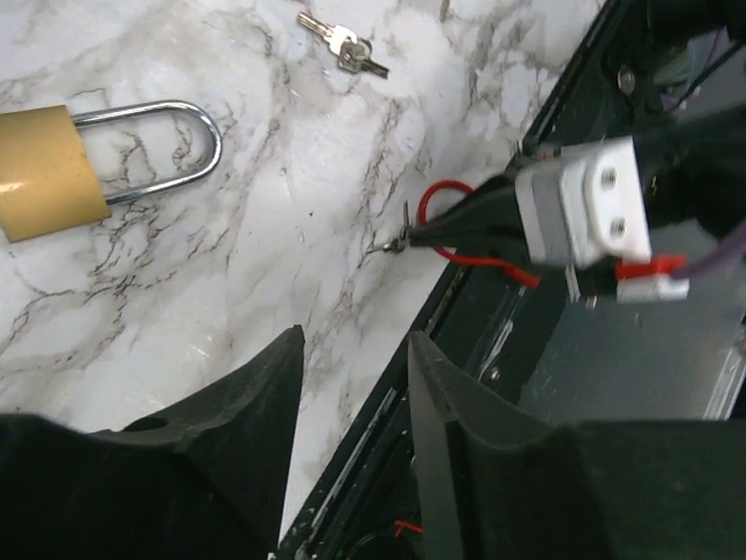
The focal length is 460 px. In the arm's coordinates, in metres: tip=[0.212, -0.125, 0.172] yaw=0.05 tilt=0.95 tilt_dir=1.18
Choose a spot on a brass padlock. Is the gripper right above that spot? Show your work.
Brass padlock: pixel (50, 189)
Where the gripper would land: (235, 306)
Offset right in the picture ≈ -0.093 m
Offset up in the picture ≈ 0.062 m
Picture right, in the arm's axes = (cos(yaw), sin(yaw)) = (cos(0.05), sin(0.05)) = (0.999, 0.050)
Picture up, in the arm's axes = (-sin(yaw), cos(yaw)) = (-0.050, 0.999)
Move = offset right · picture right + offset up · picture up = -0.093 · (0.999, 0.050) + 0.062 · (-0.050, 0.999) = (-0.096, 0.057) m
New position = tip + move = (0.212, -0.125) + (-0.096, 0.057) = (0.116, -0.068) m
Length of the move = √((-0.096)² + 0.057²) = 0.112 m
Lined up (within 0.02 m)? 0.112 ≥ 0.02, so no
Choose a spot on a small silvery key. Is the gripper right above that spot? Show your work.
Small silvery key: pixel (353, 51)
Where the gripper would land: (235, 306)
Offset right in the picture ≈ 0.079 m
Offset up in the picture ≈ 0.170 m
Picture right, in the arm's axes = (cos(yaw), sin(yaw)) = (cos(0.05), sin(0.05)) = (0.999, 0.050)
Picture up, in the arm's axes = (-sin(yaw), cos(yaw)) = (-0.050, 0.999)
Move = offset right · picture right + offset up · picture up = 0.079 · (0.999, 0.050) + 0.170 · (-0.050, 0.999) = (0.070, 0.174) m
New position = tip + move = (0.212, -0.125) + (0.070, 0.174) = (0.282, 0.049) m
Length of the move = √(0.070² + 0.174²) = 0.188 m
Lined up (within 0.02 m)? 0.188 ≥ 0.02, so no
